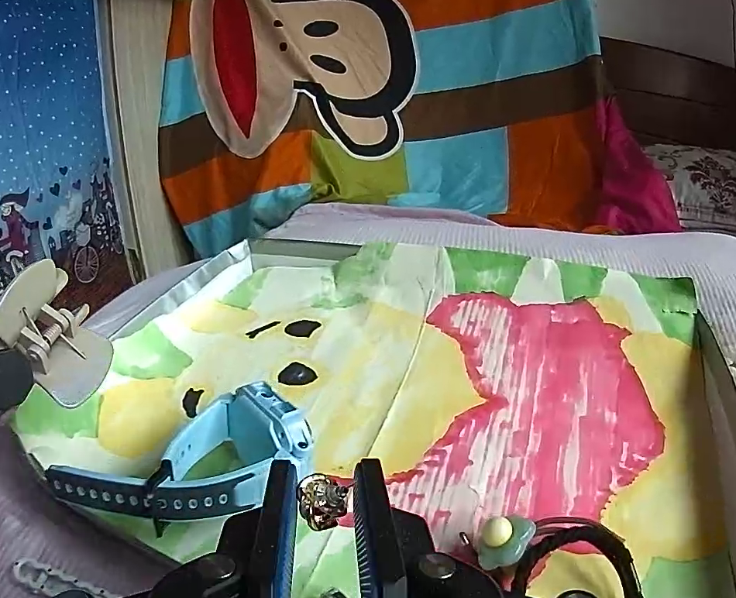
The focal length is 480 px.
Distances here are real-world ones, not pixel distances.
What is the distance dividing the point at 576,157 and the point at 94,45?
4.063 feet

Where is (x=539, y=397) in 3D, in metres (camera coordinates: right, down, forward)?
(0.095, 0.052, 0.245)

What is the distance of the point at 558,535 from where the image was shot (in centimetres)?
14.7

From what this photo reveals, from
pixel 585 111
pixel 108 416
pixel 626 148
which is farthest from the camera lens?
pixel 585 111

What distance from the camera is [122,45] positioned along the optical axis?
1.032 m

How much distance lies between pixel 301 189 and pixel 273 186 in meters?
0.072

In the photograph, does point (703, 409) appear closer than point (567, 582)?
No

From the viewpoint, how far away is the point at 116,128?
109.1cm

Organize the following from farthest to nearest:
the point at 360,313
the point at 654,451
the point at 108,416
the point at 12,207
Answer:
the point at 12,207 → the point at 360,313 → the point at 108,416 → the point at 654,451

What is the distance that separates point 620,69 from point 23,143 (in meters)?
1.579

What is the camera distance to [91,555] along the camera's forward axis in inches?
6.24

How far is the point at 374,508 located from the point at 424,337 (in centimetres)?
20.6

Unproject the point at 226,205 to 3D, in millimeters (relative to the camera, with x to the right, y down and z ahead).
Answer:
(-376, -259, 1236)

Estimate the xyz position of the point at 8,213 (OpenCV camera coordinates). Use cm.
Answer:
(-69.4, -19.3, 73.2)

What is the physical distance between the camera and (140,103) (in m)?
1.151

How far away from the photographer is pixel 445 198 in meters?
1.252

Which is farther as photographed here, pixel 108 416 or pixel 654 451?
pixel 108 416

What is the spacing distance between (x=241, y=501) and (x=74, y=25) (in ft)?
3.868

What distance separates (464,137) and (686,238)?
96.1 cm

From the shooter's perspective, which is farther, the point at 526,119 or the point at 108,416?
the point at 526,119

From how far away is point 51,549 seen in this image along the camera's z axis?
156mm

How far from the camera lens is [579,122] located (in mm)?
1101

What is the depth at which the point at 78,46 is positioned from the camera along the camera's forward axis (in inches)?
33.87
